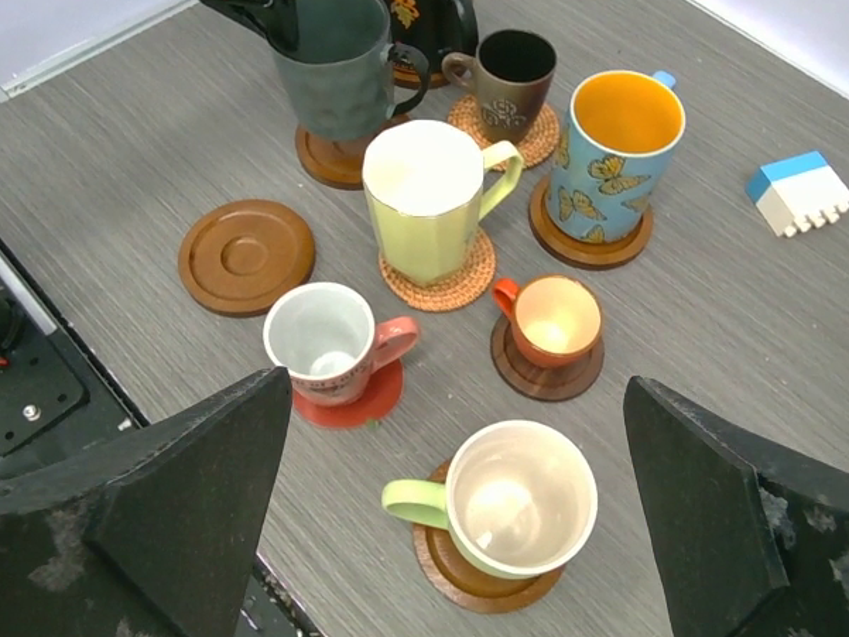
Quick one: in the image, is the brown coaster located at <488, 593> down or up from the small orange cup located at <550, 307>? Down
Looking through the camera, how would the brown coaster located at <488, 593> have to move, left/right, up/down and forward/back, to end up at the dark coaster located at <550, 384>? Right: 5.0 centimeters, up: 12.9 centimeters, forward: 7.0 centimeters
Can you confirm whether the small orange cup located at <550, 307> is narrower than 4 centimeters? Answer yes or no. No
